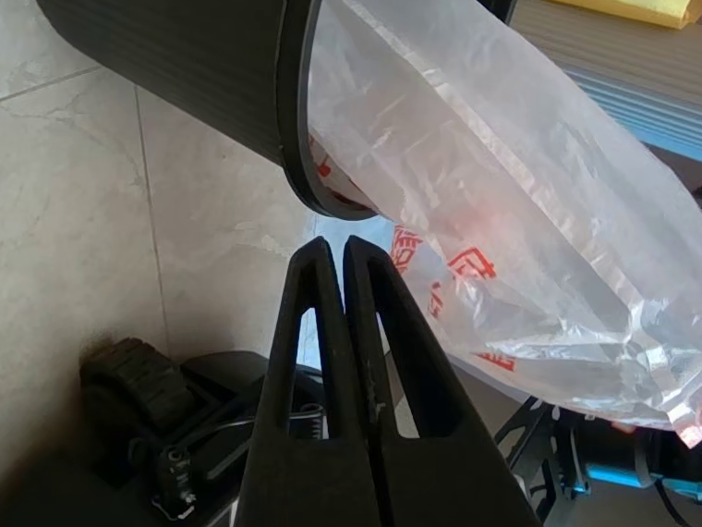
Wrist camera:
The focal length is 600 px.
Q: Need to know if the bin at (187, 36) is further from the camera than the new bag at (509, 221). Reply YES or NO.
A: YES
Q: Given the point at (698, 462) and the point at (629, 91), return the one closer to the camera.
A: point at (698, 462)
Q: how far is it the point at (637, 440) to the new bag at (509, 221)
Use millimeters. Digits only.
A: 506
Q: Camera-to-point at (187, 348) range, in millimeters? Digits only.
A: 775
Q: Work out how much farther the point at (163, 332) lies from the camera than the point at (14, 212) does. Use millimeters. Digits only.
A: 242
